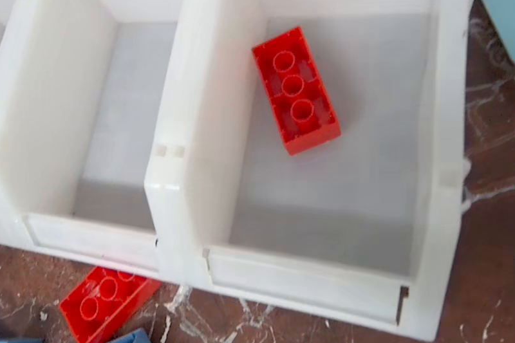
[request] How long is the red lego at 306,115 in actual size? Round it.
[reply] 7 centimeters or so.
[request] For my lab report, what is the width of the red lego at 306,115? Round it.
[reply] Somewhere near 3 centimeters.
